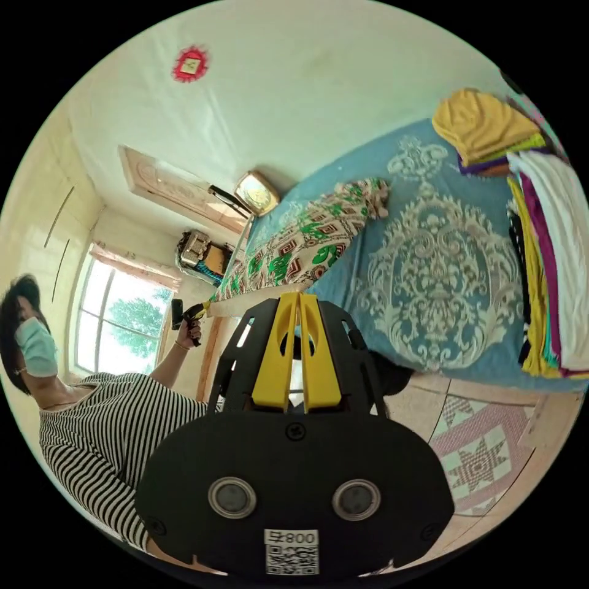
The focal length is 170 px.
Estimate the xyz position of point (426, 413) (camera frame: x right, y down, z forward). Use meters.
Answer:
(0.629, 0.555, 0.582)

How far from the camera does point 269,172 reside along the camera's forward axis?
1.122 m

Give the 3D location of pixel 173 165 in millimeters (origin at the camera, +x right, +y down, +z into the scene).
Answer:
(-1225, -1322, 1113)

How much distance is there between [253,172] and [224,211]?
3.526 feet

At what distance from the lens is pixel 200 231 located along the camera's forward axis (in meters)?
2.490

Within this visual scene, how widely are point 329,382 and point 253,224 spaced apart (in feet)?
5.715

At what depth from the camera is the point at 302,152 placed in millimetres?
884

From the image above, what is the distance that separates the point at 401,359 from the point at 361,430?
1.289 feet

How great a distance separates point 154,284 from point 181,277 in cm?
62.9

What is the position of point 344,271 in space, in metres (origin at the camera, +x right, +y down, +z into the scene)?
(0.157, -0.092, 0.553)

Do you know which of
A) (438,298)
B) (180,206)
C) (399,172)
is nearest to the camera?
(438,298)

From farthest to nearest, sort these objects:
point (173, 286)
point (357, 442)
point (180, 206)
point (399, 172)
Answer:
point (173, 286)
point (180, 206)
point (399, 172)
point (357, 442)

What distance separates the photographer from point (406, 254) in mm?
393

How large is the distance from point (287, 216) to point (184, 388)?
4252mm

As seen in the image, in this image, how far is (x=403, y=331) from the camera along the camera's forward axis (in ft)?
1.106

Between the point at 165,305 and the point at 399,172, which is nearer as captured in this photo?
the point at 399,172

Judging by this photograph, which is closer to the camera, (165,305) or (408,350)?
(408,350)

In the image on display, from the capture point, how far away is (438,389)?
0.584m

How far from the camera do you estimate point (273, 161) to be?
1.012m

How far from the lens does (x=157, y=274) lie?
9.021 ft

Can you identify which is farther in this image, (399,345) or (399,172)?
(399,172)

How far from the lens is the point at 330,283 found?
58.4cm

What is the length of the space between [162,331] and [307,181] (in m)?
3.955
